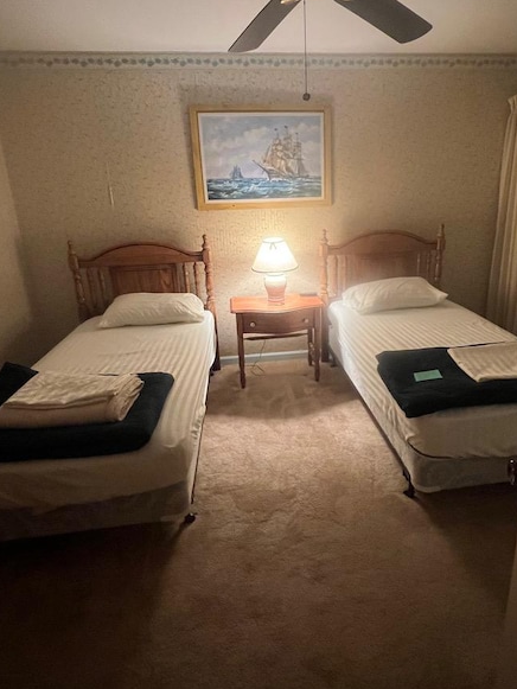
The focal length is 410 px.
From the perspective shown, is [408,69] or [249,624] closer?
[249,624]

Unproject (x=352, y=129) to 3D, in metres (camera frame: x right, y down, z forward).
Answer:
(0.75, -1.69, 3.06)

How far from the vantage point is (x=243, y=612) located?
5.34 ft

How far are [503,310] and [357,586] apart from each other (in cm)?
270

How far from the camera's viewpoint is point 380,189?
3227mm

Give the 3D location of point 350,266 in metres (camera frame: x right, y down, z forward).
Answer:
(0.79, -0.67, 3.36)

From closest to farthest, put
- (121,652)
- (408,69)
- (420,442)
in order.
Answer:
(121,652)
(420,442)
(408,69)

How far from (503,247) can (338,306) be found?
150cm

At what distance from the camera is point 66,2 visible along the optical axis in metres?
2.03

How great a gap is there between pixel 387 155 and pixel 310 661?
3.20 metres

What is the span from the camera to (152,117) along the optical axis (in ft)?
9.82

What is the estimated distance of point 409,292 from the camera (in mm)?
3055

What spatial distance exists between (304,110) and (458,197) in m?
1.48

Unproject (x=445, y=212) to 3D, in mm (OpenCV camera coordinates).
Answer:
(1606, -1134, 3308)

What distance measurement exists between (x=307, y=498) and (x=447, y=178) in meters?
2.76

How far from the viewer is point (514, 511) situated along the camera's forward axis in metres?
1.90

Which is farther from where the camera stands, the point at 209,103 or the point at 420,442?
the point at 209,103

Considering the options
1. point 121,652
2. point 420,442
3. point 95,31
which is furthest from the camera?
point 95,31

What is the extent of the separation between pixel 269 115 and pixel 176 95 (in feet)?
2.28

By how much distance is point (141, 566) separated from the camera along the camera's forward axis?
1.86 meters

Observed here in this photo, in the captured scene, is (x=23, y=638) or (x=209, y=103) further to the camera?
(x=209, y=103)

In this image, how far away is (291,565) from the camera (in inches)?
70.2

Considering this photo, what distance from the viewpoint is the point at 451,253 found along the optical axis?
135 inches
